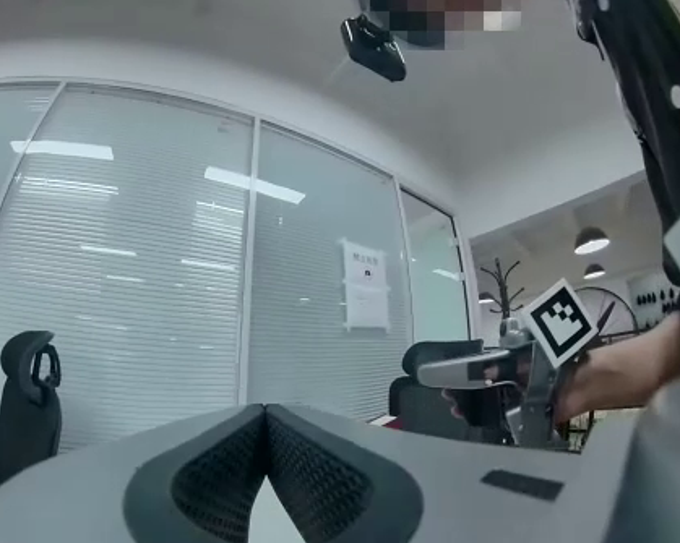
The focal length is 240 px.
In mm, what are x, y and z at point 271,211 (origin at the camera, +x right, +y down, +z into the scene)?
(-310, -288, 1109)

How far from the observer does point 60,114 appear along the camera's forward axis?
533 millimetres

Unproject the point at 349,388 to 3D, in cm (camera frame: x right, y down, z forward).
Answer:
(6.7, 56.2, 114.2)

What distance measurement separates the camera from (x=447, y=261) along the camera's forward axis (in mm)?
2162

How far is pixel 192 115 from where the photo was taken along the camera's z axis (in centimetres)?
96.7

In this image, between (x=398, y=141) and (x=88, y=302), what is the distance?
8.011 ft

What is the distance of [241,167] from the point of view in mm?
1065

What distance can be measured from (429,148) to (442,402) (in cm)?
242.9

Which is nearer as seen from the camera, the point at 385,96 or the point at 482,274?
the point at 385,96

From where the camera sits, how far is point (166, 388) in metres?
0.646

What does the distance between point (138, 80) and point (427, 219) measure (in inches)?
87.48

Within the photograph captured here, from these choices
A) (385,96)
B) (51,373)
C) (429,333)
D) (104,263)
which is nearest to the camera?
(51,373)

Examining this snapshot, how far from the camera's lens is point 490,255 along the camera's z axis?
8.861 ft

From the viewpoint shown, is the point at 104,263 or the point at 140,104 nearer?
the point at 104,263

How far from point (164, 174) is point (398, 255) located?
139.6 cm

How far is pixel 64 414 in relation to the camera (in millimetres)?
389

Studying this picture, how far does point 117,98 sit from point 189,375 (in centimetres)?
136.2

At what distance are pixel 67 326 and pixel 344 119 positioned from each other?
6.744 ft

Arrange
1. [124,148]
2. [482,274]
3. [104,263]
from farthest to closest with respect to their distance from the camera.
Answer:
[482,274] → [124,148] → [104,263]

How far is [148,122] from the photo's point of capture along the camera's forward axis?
81.4 cm

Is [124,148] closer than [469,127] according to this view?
Yes

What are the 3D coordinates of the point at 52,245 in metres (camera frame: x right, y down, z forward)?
(-0.978, -0.114, 0.479)

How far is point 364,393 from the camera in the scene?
1.191 metres
